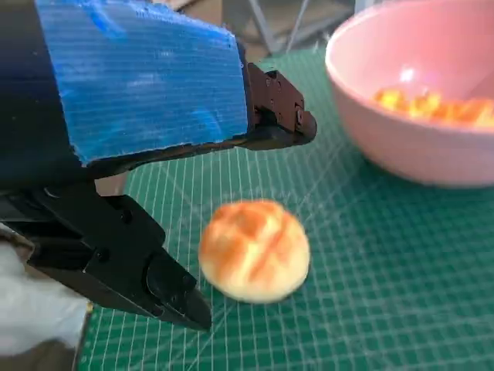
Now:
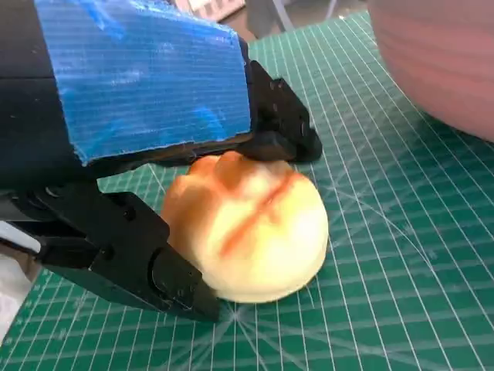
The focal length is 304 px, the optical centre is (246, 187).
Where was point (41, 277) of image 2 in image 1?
hidden
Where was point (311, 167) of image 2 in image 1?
[286, 192]
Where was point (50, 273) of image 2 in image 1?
hidden
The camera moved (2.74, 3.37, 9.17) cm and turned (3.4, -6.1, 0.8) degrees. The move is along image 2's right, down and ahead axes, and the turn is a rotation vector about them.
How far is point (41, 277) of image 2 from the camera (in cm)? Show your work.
In image 1: hidden, so can't triangulate
Estimated depth: about 18.3 cm
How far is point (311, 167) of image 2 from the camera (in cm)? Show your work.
In image 1: (286, 192)
Lens distortion: small
With the camera's turn undone = (286, 192) rotated by (-3.4, 6.1, -0.8) degrees = (320, 210)
Disparity in y = 210 - 167 = 43 px
Pixels from centre = 210 - 187 = 23 px
Depth = (focal length * move down - pixels from centre * move ahead) / disparity = (304 * 3.37 - 23 * 9.17) / 43 = (1024.48 - 210.91) / 43 = 813.57 / 43 = 18.9 cm
